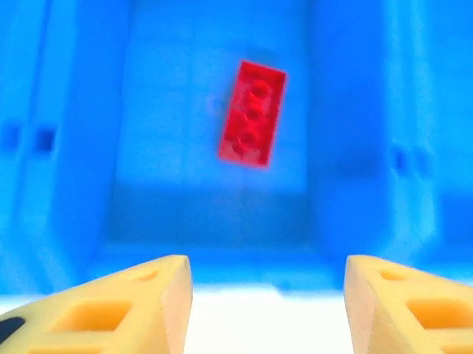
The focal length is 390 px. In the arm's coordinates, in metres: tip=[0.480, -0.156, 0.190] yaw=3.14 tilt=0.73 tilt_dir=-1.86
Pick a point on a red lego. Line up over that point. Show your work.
Red lego: pixel (254, 110)
Spot straight below the gripper: (203, 243)
Error right in the picture ≈ 0.029 m
Error up in the picture ≈ 0.083 m
Picture right, in the arm's axes = (cos(yaw), sin(yaw)) = (cos(3.14), sin(3.14)) = (-1.000, 0.002)
Picture up, in the arm's axes = (-sin(yaw), cos(yaw)) = (-0.002, -1.000)
Move = error right · picture right + error up · picture up = 0.029 · (-1.000, 0.002) + 0.083 · (-0.002, -1.000) = (-0.029, -0.083) m
New position = tip + move = (0.480, -0.156) + (-0.029, -0.083) = (0.451, -0.239) m
Length of the move = √((-0.029)² + (-0.083)²) = 0.088 m
Lined up before moving (within 0.02 m)? 0.088 ≥ 0.02, so no
